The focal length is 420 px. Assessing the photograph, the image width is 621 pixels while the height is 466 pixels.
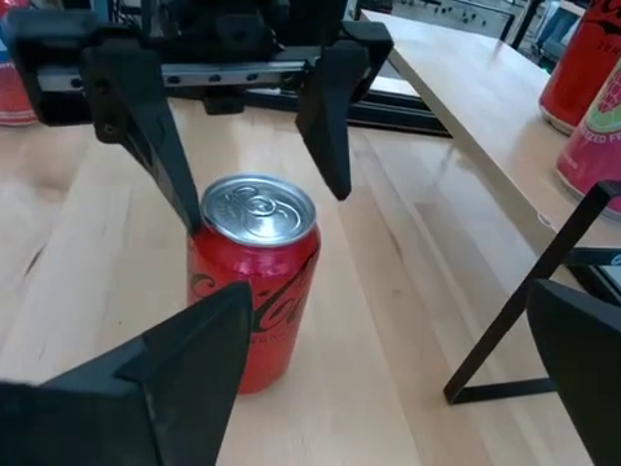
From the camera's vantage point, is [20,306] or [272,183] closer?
[272,183]

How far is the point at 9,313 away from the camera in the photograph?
0.897 ft

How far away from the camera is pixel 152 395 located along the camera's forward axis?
0.065 meters

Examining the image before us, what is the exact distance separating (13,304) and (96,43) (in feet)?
0.617

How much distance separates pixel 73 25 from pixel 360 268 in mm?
259

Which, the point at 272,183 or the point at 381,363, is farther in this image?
the point at 381,363

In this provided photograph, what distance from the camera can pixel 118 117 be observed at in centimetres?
19.4

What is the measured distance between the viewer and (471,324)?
0.335 meters

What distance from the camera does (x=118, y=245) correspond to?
13.09 inches

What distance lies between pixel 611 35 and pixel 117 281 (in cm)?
37.7

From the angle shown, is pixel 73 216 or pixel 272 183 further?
pixel 73 216

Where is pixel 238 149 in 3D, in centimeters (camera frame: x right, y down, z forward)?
(-7.7, -9.1, 46.8)

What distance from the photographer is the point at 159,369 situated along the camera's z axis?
67mm

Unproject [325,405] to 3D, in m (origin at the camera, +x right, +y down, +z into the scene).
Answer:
(0.010, 0.107, 0.263)

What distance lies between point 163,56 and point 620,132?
0.722 feet

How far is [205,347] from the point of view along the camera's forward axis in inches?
3.19

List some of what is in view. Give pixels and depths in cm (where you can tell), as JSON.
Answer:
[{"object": "shelf board", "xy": [492, 123], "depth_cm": 28.5}, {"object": "cola can", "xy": [254, 278]}]

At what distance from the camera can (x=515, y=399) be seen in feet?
0.947
